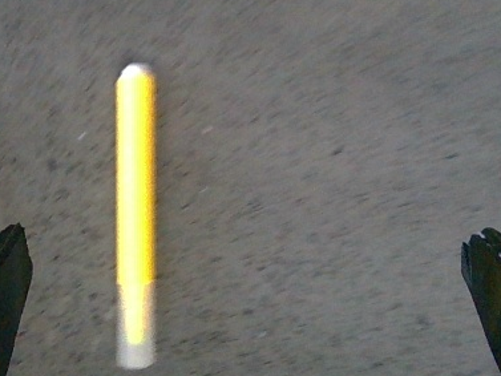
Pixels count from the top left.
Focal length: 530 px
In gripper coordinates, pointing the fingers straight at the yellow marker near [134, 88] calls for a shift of 4 centimeters to the left and 4 centimeters down.
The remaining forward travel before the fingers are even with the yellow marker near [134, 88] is 14 centimeters.
